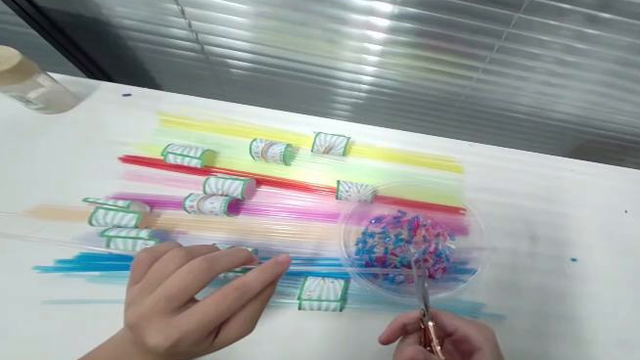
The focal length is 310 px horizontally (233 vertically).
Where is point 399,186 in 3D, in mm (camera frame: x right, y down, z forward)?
(94, 11, 353)

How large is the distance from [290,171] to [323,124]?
104 millimetres

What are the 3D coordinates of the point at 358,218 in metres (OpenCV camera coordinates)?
(0.042, 0.054, 0.335)

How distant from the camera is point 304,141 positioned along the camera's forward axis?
0.397m

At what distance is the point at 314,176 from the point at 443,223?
6.49 inches

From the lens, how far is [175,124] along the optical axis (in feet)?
1.381

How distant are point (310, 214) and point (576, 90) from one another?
0.425m

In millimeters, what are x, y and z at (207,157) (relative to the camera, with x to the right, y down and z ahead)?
(-117, -33, 375)

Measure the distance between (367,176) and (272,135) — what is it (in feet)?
0.454

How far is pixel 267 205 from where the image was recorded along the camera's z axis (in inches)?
14.17

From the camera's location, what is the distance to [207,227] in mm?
354

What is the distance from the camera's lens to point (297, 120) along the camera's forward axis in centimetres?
42.6

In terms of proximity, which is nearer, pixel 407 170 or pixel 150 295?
pixel 150 295

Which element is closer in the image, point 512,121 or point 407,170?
point 407,170

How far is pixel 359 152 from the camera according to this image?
38.8 centimetres

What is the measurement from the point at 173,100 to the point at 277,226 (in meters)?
0.252

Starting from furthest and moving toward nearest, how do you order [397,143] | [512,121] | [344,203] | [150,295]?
1. [512,121]
2. [397,143]
3. [344,203]
4. [150,295]

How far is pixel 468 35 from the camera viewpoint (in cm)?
32.9

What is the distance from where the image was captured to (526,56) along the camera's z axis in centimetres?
32.5

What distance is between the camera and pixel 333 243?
1.057 ft

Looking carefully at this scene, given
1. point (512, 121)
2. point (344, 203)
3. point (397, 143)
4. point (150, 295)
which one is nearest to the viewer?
point (150, 295)

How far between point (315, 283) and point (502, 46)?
0.408 metres

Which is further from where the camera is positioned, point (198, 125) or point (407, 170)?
point (198, 125)
